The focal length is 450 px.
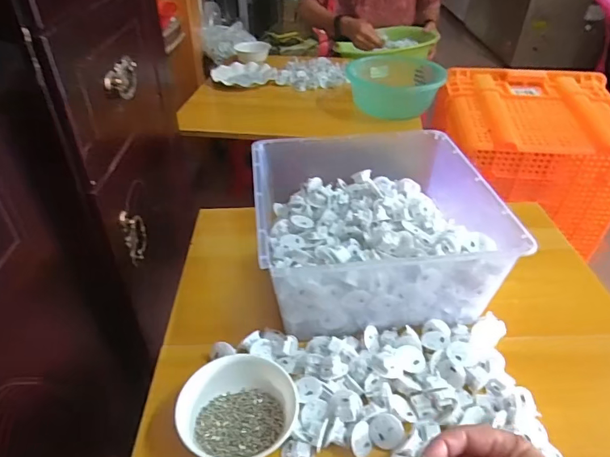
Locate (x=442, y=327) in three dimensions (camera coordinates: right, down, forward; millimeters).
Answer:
(168, 121, 546)

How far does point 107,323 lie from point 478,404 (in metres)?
0.480

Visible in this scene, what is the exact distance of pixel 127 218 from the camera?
0.593 meters

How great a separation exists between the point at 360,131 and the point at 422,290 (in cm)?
63.2

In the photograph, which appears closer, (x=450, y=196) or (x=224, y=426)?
(x=224, y=426)

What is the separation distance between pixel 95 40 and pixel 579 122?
2.883 ft

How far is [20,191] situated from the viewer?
0.430 meters

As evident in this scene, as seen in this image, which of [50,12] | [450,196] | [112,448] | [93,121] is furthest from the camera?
[450,196]

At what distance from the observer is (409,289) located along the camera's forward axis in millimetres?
511

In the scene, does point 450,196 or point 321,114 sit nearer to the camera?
point 450,196

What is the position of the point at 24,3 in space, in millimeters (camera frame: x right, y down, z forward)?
(-243, -196, 385)

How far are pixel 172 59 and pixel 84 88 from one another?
3.403ft

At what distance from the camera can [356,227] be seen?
59.3cm

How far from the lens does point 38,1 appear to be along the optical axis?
391mm

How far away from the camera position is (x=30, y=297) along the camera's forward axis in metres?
0.489

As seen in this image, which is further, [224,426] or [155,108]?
[155,108]

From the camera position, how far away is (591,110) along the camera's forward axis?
0.924 metres

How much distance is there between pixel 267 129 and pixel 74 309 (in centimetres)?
67.0

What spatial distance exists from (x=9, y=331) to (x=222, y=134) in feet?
2.313

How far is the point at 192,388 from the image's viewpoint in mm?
463

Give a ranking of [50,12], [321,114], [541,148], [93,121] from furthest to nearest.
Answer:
[321,114] > [541,148] > [93,121] > [50,12]

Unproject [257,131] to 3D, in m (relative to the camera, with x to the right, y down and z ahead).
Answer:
(-0.116, -0.236, 1.087)

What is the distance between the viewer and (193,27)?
146.8 centimetres
